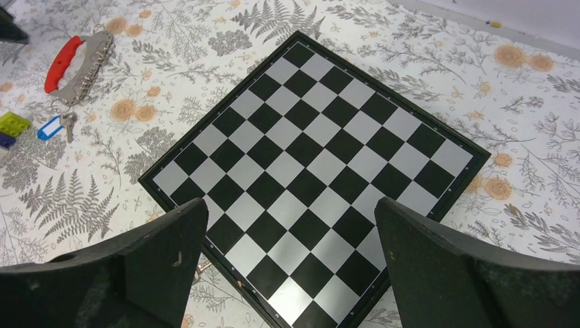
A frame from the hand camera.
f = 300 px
end effector tip to the chessboard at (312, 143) distance: 23.5cm
